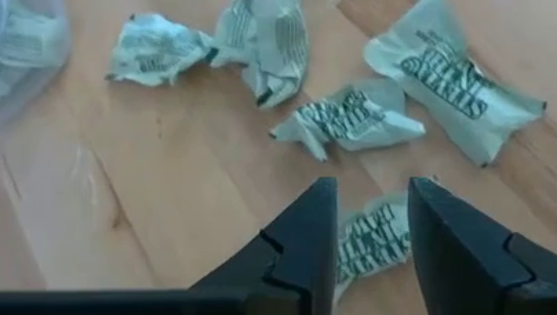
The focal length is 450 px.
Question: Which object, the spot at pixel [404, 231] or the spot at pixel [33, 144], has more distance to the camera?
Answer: Ranking the spot at pixel [404, 231] and the spot at pixel [33, 144] by depth, the farther comes out as the spot at pixel [33, 144].

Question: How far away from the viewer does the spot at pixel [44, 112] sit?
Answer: Relative to the camera, the spot at pixel [44, 112] sits at a depth of 22.0 centimeters.

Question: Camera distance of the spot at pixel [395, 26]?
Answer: From the lens, the spot at pixel [395, 26] is about 15.4 centimeters away.

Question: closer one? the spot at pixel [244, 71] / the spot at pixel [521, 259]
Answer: Between the spot at pixel [521, 259] and the spot at pixel [244, 71], the nearer to the camera turns out to be the spot at pixel [521, 259].

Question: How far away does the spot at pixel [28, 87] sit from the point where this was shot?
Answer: As far as I can tell, the spot at pixel [28, 87] is 21.8 centimeters from the camera.

